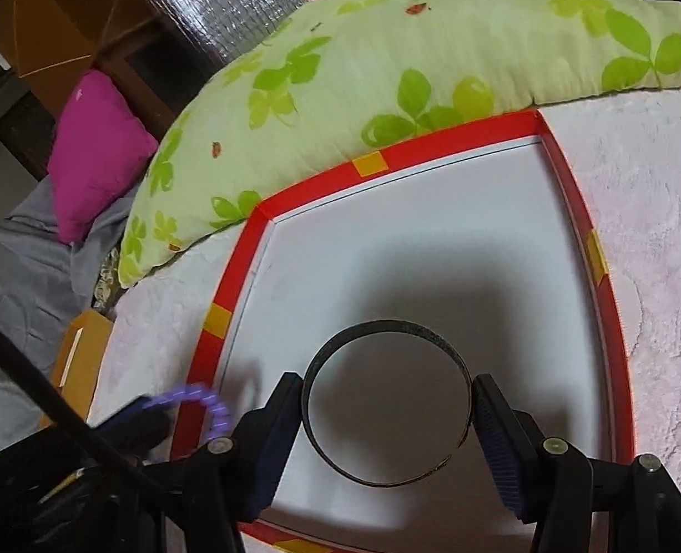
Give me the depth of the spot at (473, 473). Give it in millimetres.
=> 123 mm
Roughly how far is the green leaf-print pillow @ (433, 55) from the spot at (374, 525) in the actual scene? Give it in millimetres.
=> 320 mm
